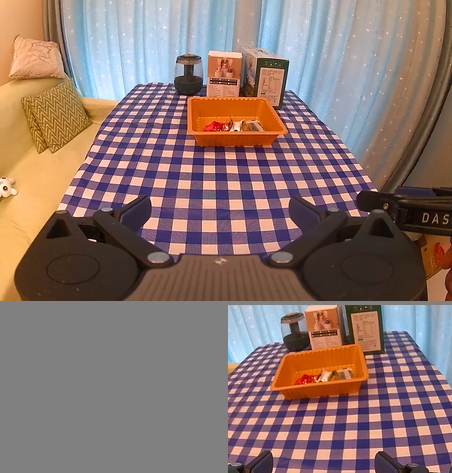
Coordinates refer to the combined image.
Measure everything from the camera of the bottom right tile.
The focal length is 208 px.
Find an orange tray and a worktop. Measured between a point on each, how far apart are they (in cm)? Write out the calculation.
Orange tray: at (322, 388), depth ≈ 57.3 cm
Worktop: at (338, 429), depth ≈ 49.1 cm
Difference across the image ≈ 11.3 cm
Depth difference = 57.3 - 49.1 = 8.2 cm
Total distance = √(difference across the image² + depth difference²) = √(11.3² + 8.2²) = 14.0 cm
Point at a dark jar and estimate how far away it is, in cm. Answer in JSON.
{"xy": [295, 332], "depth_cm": 90.7}
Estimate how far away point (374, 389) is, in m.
0.589
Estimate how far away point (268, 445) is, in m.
0.486
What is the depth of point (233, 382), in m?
0.783
